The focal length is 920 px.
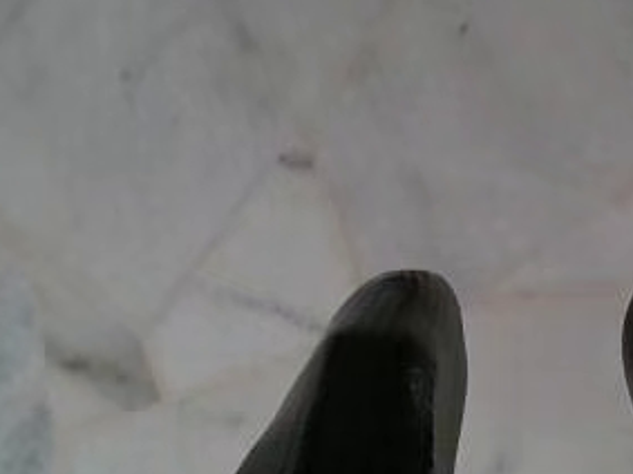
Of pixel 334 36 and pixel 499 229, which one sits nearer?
pixel 499 229

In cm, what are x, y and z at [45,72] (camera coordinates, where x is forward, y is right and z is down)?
(91.9, -25.3, -15.7)

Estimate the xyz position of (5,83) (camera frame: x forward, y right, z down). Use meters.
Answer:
(0.933, -0.293, -0.147)

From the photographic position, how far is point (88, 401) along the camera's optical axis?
83.9 centimetres

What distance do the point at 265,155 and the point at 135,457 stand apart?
28.2cm

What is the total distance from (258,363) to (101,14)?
37.6 centimetres

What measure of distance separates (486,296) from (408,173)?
0.126 m

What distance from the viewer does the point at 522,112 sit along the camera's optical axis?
73.1cm

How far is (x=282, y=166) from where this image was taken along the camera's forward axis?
2.655 ft

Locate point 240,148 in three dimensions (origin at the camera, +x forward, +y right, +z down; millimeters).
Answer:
(829, -65, -78)

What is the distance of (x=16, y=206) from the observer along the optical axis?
0.906 metres

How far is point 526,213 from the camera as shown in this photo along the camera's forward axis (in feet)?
2.334

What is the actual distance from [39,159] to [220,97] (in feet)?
0.620

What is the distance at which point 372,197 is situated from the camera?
76.9 centimetres

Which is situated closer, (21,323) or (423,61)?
(423,61)

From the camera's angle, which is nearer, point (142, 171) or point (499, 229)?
point (499, 229)

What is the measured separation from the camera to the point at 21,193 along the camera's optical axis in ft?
2.978

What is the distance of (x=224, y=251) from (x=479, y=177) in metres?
0.234

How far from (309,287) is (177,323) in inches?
4.96

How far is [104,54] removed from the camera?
35.42 inches

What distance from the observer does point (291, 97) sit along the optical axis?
2.691ft
